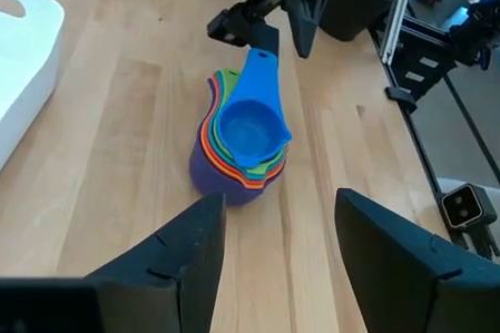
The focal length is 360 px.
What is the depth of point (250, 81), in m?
0.34
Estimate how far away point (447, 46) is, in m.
0.77
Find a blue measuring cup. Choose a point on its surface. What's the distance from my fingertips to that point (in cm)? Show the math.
Where the fingertips would meet: pixel (284, 210), depth ≈ 11.0 cm
Blue measuring cup: pixel (253, 131), depth ≈ 33.0 cm
Forward = object depth − fingertip depth = 33.0 − 11.0 = 22.0 cm
Right of the fingertips ≈ -0.8 cm
Down from the fingertips ≈ -3.3 cm
Total distance = √(forward² + right² + down²) = √(22.0² + (-0.8)² + (-3.3)²) = 22.3 cm
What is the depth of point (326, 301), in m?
0.33
